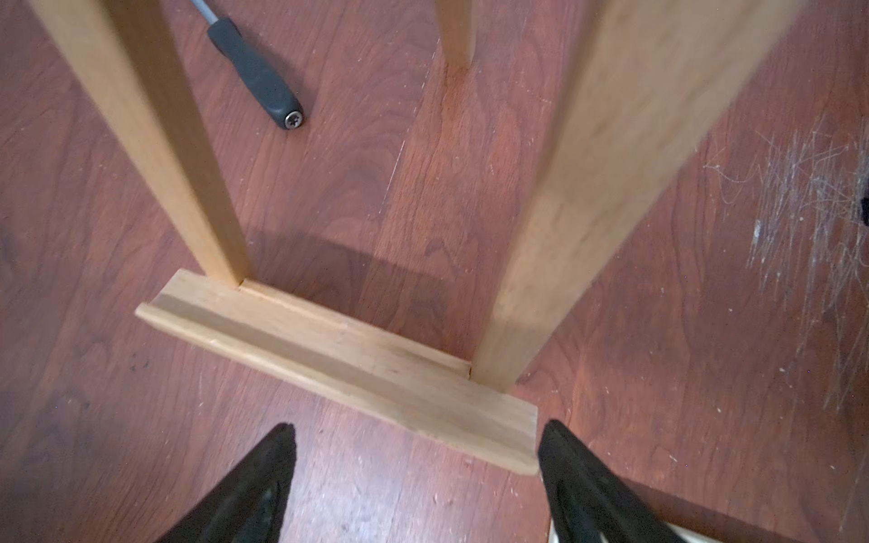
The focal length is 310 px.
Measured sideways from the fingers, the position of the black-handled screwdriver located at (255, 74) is 11 centimeters left.
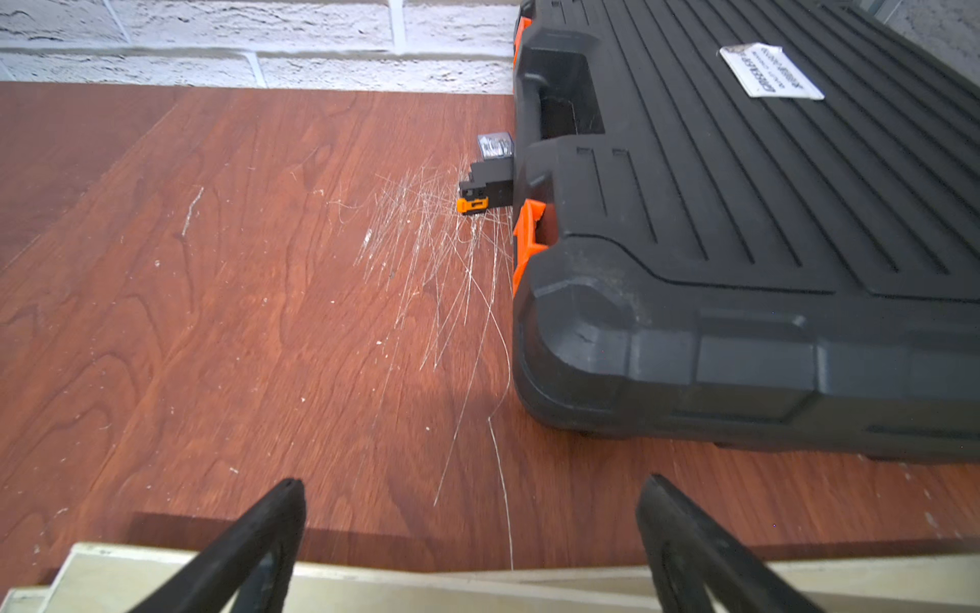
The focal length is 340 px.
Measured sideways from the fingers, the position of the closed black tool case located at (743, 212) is 11 centimeters right.
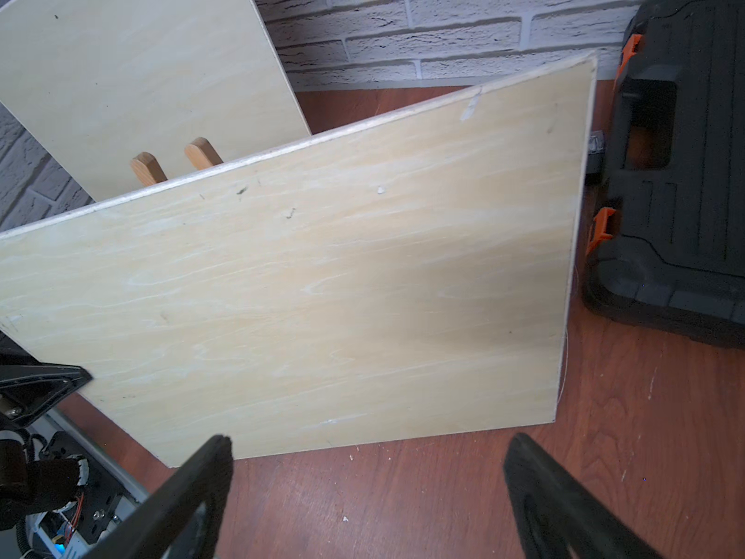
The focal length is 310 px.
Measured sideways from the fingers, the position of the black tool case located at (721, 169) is 30 centimeters right.
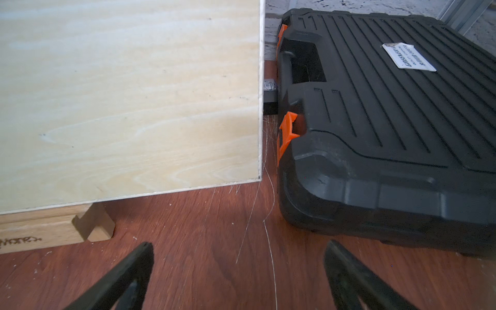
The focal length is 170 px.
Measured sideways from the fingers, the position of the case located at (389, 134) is 12 centimeters right.
